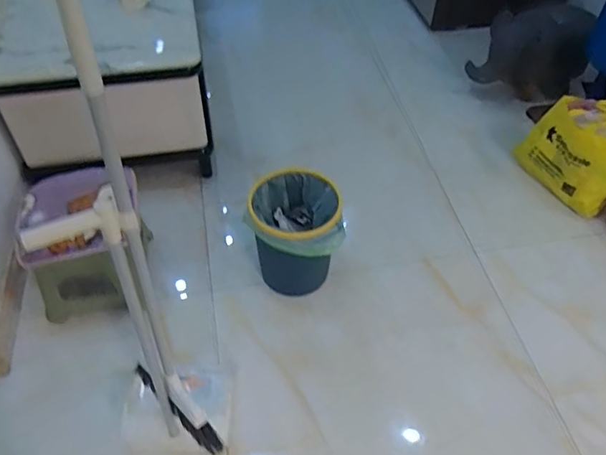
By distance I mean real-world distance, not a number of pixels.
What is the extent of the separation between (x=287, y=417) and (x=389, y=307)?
41.8 cm

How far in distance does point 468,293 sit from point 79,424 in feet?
3.587

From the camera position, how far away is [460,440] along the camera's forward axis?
4.258 ft

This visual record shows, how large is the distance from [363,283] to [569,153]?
771 mm

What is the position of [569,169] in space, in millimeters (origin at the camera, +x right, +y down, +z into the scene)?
(830, -180, 1662)

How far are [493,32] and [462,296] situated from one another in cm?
114.4

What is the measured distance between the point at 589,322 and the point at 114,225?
138.9 cm

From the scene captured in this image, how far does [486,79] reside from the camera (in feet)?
6.862

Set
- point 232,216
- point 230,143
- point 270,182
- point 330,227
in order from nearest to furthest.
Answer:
point 330,227, point 270,182, point 232,216, point 230,143

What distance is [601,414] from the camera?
135.1cm

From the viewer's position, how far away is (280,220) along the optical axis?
1493mm

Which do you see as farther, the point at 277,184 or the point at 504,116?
the point at 504,116

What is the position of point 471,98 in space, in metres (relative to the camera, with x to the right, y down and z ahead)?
(0.664, -0.508, 2.098)

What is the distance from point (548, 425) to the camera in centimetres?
131.9

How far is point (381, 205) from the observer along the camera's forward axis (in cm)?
208.5

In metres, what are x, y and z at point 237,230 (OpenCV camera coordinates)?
(-0.215, 0.010, 1.739)

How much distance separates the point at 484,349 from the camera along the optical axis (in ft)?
4.727

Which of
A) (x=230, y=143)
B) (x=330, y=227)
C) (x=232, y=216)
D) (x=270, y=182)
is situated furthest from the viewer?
(x=230, y=143)

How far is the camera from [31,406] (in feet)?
4.368

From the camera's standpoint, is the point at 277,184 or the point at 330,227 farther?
the point at 277,184

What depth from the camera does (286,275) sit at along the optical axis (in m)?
1.538

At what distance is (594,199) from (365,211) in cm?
79.0

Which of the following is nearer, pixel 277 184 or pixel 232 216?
pixel 277 184
